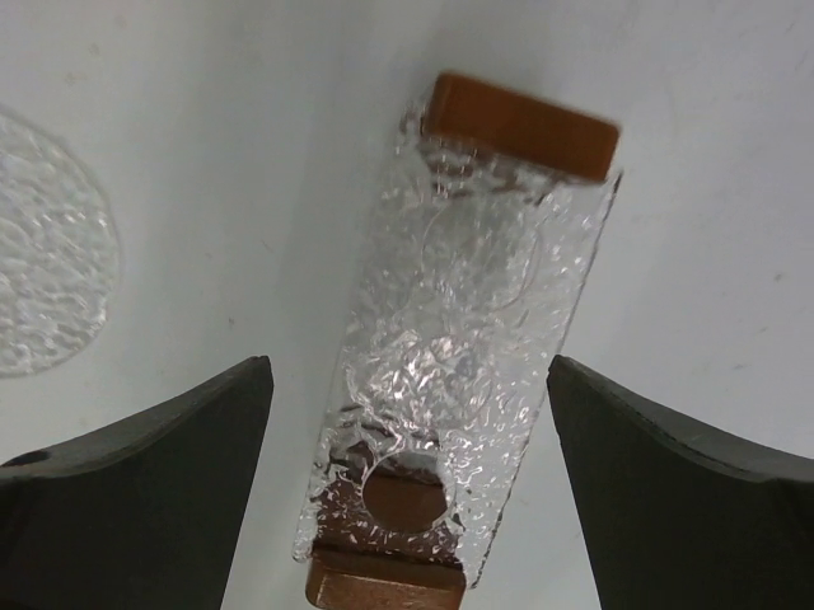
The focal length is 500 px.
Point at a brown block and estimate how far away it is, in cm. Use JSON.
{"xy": [476, 113], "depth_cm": 15.3}
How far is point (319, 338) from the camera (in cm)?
24.0
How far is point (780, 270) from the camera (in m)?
0.250
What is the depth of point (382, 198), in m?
0.224
